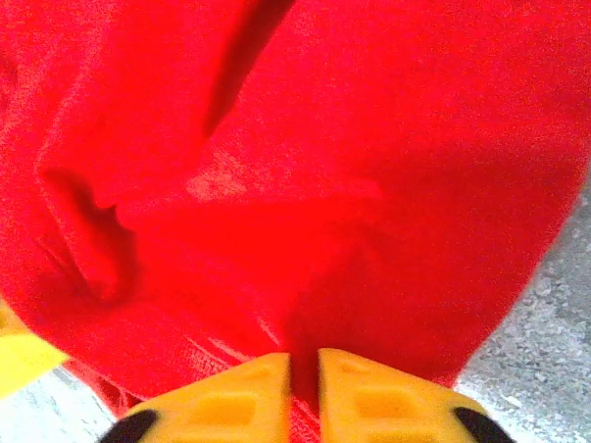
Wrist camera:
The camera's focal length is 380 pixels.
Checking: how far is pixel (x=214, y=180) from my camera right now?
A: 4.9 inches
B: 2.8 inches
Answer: A: 4.9 inches
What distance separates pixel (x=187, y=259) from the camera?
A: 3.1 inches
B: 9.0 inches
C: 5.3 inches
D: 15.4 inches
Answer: C: 5.3 inches
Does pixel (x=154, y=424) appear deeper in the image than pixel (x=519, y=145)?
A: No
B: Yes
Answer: A: No
